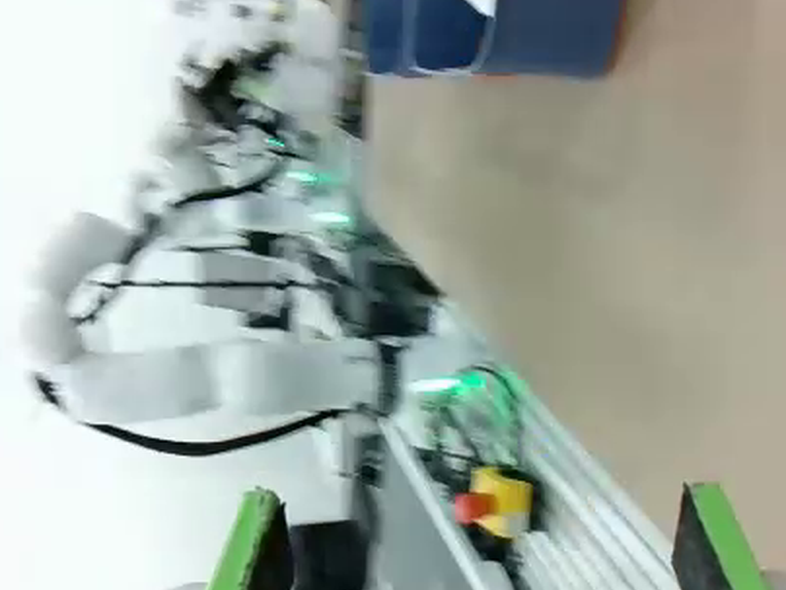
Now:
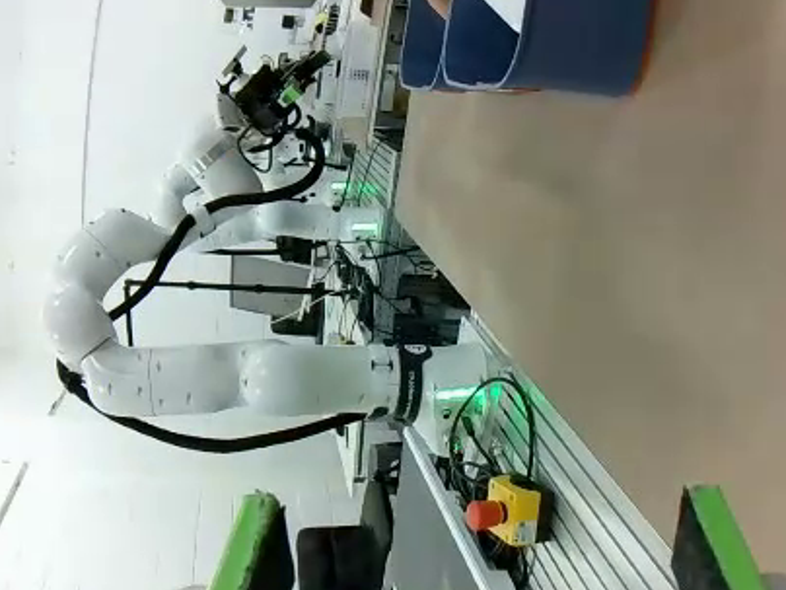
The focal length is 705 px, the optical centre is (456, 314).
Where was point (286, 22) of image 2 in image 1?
[239, 12]
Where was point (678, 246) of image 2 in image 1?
[665, 232]
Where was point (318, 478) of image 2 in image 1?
[298, 476]
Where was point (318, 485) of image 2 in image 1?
[300, 483]
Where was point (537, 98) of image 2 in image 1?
[507, 82]
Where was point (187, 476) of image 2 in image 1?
[167, 477]
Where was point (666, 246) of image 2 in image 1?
[653, 233]
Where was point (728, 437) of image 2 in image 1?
[729, 429]
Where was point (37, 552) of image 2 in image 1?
[23, 565]
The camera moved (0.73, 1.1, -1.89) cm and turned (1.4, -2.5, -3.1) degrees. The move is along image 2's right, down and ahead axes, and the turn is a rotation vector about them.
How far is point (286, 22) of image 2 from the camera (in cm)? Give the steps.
Same point in image 1: (239, 12)
Lens distortion: too large to triangulate
Depth by eye ≈ 394.6 cm
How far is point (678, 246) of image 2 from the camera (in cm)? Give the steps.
Same point in image 1: (665, 232)
Lens distortion: too large to triangulate
Depth by eye ≈ 42.1 cm
